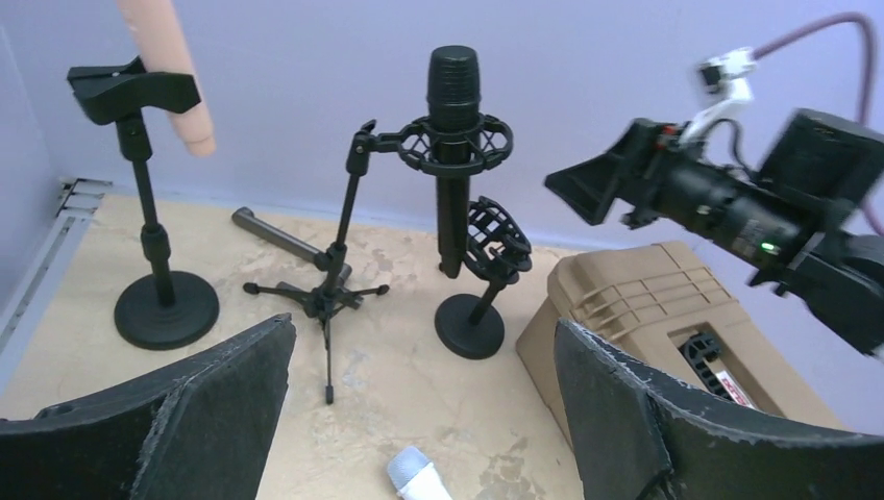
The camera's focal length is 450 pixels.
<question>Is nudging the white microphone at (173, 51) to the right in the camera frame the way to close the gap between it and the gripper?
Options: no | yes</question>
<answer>yes</answer>
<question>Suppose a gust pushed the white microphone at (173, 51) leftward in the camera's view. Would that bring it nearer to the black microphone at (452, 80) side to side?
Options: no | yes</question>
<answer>no</answer>
